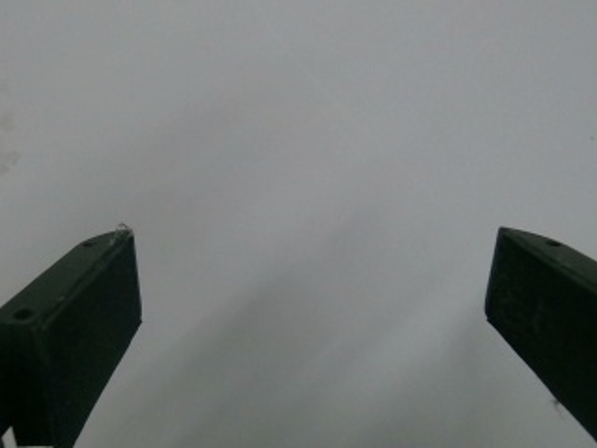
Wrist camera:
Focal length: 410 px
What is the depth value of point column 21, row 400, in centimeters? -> 5.9
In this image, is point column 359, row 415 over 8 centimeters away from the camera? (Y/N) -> Y.
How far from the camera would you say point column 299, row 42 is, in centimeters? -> 19.8
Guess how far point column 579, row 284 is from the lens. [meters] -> 0.074
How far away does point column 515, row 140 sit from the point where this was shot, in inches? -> 6.9
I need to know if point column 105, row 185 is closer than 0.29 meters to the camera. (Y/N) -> Y.
